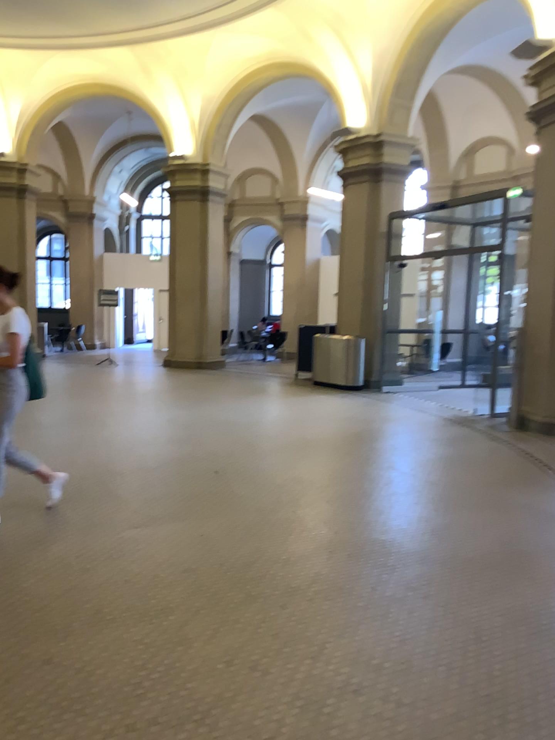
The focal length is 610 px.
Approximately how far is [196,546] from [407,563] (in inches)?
51.5

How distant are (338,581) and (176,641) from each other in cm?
103

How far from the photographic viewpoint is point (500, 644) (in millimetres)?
2848

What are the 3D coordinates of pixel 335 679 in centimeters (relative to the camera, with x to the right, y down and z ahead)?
(24, 132, 254)

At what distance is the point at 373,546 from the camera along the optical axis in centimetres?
394

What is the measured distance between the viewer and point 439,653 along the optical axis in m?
2.76

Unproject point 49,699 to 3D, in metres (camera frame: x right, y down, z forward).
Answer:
(-0.88, 1.30, 2.36)

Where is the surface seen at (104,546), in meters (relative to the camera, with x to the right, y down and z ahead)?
(-1.07, 1.15, 3.81)

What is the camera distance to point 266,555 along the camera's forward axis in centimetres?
375

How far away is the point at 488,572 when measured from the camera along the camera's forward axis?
143 inches

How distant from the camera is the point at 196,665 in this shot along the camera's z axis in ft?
8.57

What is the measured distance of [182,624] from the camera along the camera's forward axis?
9.61 feet

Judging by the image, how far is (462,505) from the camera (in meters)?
4.77

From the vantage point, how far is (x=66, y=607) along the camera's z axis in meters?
3.06
